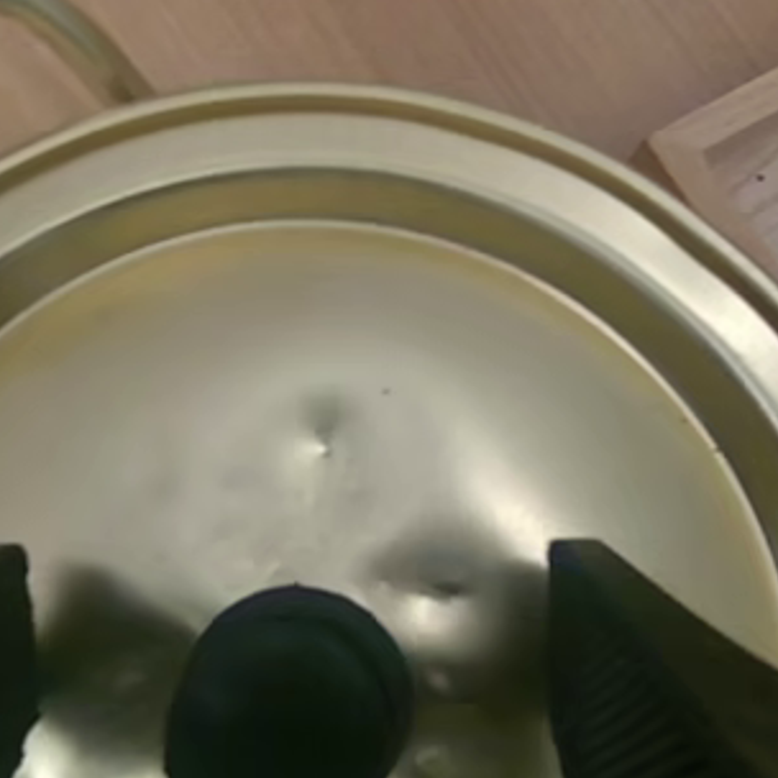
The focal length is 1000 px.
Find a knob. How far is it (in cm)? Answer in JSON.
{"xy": [287, 728], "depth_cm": 10.2}
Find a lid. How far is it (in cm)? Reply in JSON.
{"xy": [328, 364], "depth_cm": 14.1}
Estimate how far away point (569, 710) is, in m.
0.115
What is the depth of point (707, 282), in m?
0.141
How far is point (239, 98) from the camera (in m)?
0.143
